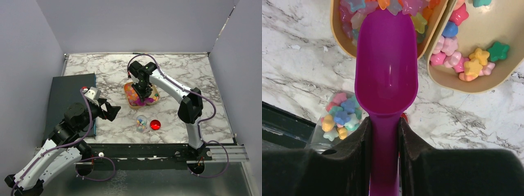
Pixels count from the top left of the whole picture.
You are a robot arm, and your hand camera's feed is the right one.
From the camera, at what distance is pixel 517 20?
0.594ft

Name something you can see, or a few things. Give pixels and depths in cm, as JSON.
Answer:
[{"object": "candies", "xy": [350, 17], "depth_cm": 17.3}, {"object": "purple scoop", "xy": [387, 77], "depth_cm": 15.9}]

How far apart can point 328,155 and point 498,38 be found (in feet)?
0.737

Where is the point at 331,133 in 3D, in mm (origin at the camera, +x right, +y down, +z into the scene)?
(-90, 50, 229)

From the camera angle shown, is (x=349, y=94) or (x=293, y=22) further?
(x=349, y=94)

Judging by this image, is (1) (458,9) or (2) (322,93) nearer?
(1) (458,9)

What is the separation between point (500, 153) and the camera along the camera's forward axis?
3.4 centimetres

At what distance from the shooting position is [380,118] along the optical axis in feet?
0.428

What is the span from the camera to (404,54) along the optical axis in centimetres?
16.1

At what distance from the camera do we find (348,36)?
182mm

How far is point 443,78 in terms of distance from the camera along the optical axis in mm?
215

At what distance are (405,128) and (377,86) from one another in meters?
0.057

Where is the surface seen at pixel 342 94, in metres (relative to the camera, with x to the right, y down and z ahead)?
(-0.087, -0.008, 0.270)

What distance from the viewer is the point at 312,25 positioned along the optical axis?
0.666ft

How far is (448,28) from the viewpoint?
17.5cm

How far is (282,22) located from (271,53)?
5.9cm

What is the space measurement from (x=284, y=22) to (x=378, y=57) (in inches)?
5.60

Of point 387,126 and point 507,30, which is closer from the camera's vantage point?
point 387,126
